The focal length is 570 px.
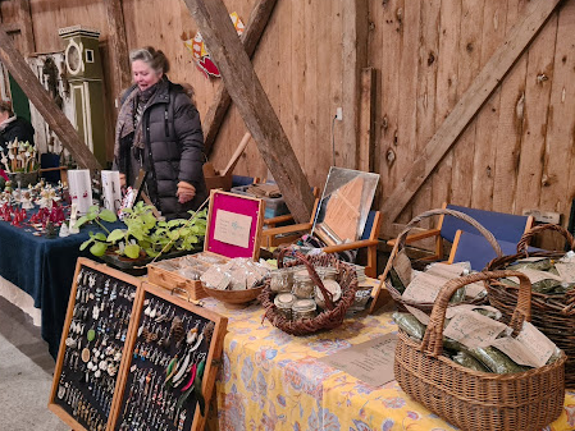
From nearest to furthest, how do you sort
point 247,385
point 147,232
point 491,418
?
point 491,418, point 247,385, point 147,232

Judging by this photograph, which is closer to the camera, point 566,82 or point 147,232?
point 147,232

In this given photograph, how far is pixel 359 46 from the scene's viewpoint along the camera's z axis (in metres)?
3.61

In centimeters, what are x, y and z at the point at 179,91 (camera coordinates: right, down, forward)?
(-58, -66, 308)

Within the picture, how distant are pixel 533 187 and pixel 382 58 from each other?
123 centimetres

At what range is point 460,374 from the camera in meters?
1.06

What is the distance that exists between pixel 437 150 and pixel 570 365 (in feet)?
7.43

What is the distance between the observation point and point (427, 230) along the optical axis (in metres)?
3.21

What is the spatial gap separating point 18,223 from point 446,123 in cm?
242

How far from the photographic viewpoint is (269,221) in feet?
12.2

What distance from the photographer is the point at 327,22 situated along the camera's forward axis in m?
3.81

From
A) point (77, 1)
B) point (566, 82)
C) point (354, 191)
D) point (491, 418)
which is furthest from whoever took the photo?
point (77, 1)

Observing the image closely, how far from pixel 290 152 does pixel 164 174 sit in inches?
27.8

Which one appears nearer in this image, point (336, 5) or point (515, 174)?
point (515, 174)

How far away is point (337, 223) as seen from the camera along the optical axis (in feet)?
11.1

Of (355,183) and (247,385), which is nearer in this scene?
(247,385)

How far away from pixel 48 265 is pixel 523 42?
2575 millimetres

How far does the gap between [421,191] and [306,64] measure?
48.5 inches

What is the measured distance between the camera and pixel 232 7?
4.45m

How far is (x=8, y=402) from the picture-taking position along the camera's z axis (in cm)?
273

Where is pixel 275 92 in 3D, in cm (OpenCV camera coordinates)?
(-9, -92, 430)

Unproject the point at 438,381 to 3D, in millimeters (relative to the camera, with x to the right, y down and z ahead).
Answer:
(295, 326, 1102)

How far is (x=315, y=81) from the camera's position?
3.97 m
